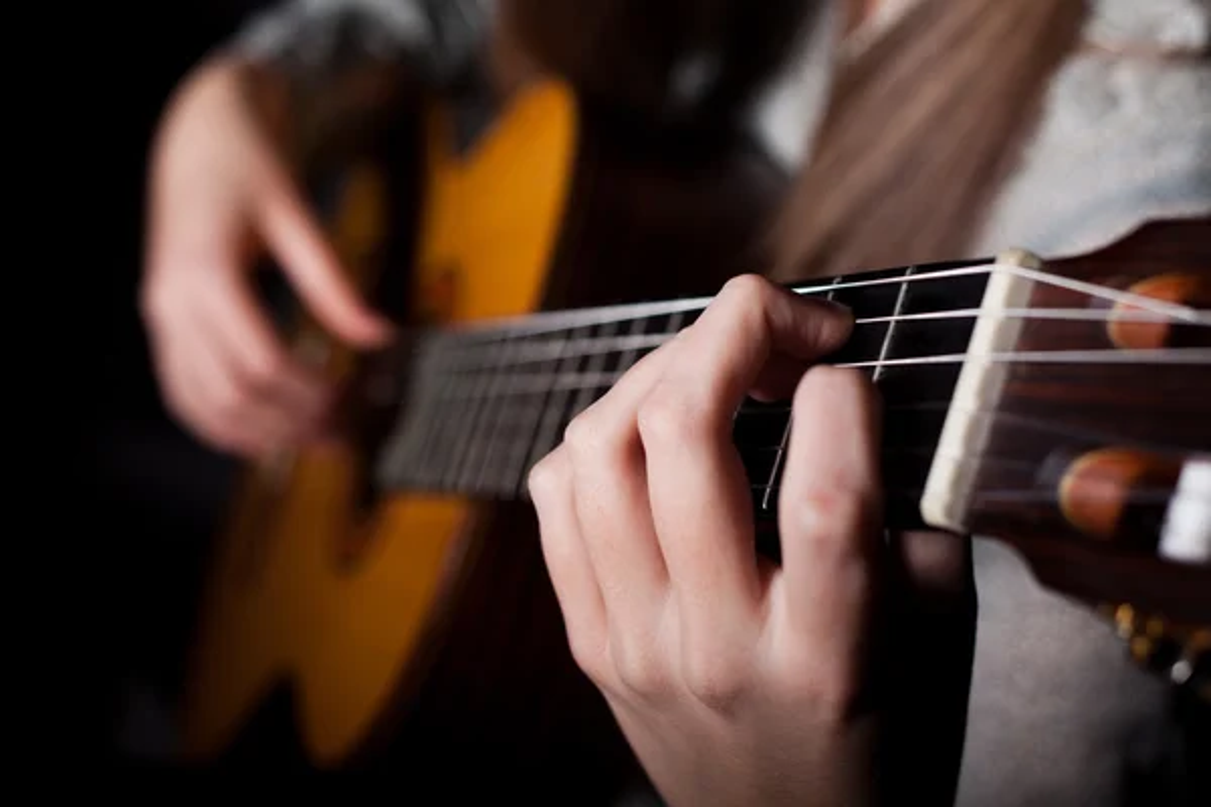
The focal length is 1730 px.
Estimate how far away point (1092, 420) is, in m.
0.413
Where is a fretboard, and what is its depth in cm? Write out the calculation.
Location: (584, 352)
Edge pixels: (396, 418), (965, 352)
Apparent size = sqrt((965 - 396)^2 + (418 - 352)^2) = 573 px
Real size: about 18.1 cm
Distance from the camera = focal length * real size / apparent size = 1730 * 18.1 / 573 = 54.6 cm
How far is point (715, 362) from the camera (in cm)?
43.3
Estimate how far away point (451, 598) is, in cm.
69.0
